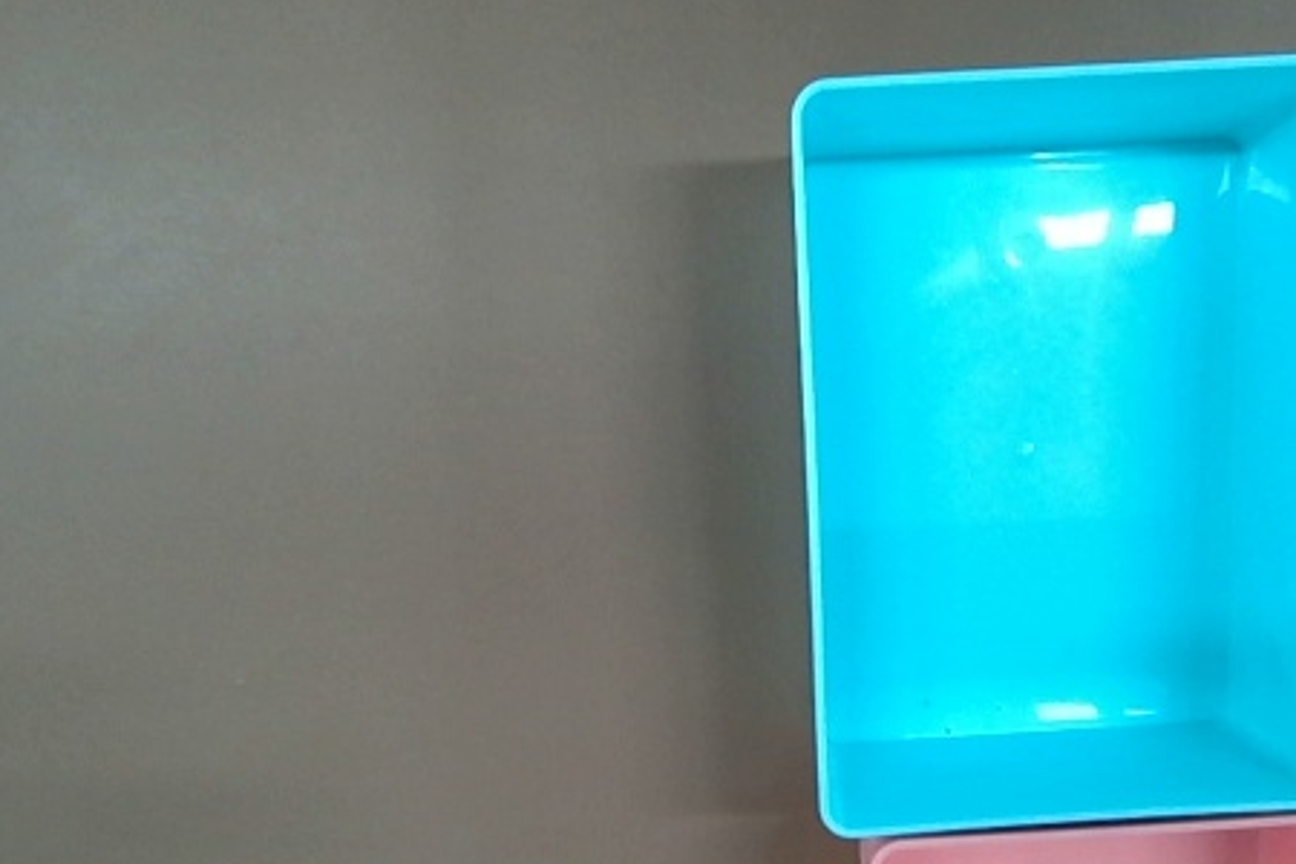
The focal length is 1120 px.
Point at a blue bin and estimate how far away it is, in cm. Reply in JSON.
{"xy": [1092, 280], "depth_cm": 55.4}
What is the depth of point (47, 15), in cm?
52.6
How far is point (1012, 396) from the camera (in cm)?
56.3
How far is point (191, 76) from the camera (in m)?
0.532
